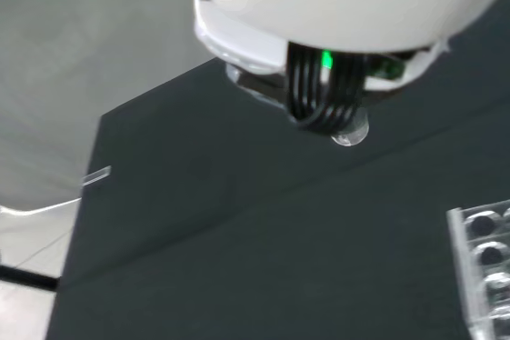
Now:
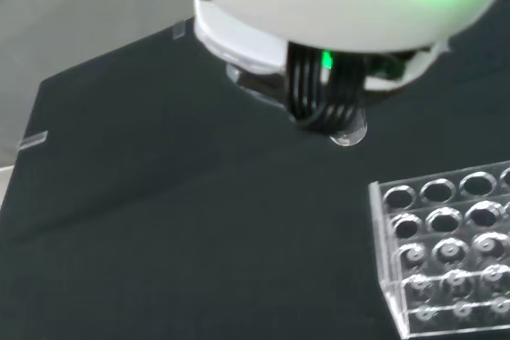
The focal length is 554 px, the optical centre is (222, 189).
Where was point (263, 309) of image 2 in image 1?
out of view
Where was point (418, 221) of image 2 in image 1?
[503, 248]
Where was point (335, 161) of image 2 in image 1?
[405, 185]
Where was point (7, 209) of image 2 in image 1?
[74, 247]
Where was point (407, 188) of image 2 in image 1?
[491, 214]
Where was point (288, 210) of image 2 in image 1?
[358, 239]
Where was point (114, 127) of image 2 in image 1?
[172, 160]
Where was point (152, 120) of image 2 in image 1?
[209, 151]
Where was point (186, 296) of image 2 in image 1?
[258, 333]
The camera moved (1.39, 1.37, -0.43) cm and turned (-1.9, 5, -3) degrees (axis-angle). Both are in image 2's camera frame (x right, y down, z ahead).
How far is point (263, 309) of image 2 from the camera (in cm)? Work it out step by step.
Same point in image 1: out of view, so can't triangulate
Estimated depth ≈ 43.8 cm
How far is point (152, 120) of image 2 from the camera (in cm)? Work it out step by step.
Same point in image 1: (209, 151)
Lens distortion: small
With the camera's turn undone = (209, 151) rotated by (1.9, -5, 3) degrees = (163, 130)
Disparity in x = 163 - 152 = 11 px
Pixels from centre = 163 - 222 = -59 px
Depth = (focal length · move right - pixels from centre · move ahead) / disparity = (554 · 1.39 - (-59) · (-0.43)) / 11 = (770.06 - 25.37) / 11 = 744.69 / 11 = 67.7 cm
